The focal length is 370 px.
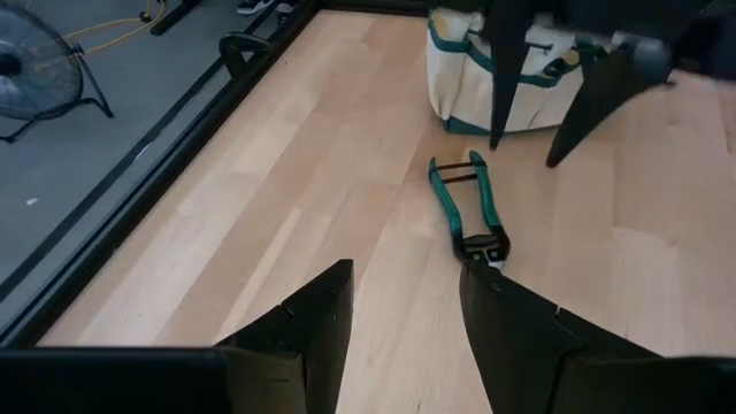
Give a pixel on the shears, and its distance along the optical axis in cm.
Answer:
(490,206), 33.0 cm

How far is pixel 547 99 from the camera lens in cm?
33.0

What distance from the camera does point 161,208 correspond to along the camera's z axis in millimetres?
384

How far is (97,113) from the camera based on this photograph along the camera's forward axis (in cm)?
200.6

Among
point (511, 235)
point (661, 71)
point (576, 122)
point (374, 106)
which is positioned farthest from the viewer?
point (374, 106)

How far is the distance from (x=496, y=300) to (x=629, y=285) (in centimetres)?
27.0

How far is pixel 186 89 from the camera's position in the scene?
2041mm

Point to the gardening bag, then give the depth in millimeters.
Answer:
(462, 86), 346 millimeters

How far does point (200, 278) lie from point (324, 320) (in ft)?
0.99

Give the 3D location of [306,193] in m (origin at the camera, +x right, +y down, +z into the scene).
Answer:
(-0.065, -0.017, 0.374)

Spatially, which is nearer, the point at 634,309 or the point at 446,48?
the point at 634,309

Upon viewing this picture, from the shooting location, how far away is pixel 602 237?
0.31m

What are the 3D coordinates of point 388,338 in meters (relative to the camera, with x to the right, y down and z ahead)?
(0.013, 0.097, 0.282)

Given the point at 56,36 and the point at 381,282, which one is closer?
the point at 381,282

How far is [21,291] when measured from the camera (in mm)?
1396

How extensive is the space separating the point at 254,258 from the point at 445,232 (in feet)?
0.57

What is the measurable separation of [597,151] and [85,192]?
2.00 meters

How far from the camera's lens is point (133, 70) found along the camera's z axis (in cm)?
221.0

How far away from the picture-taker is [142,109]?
198.3cm
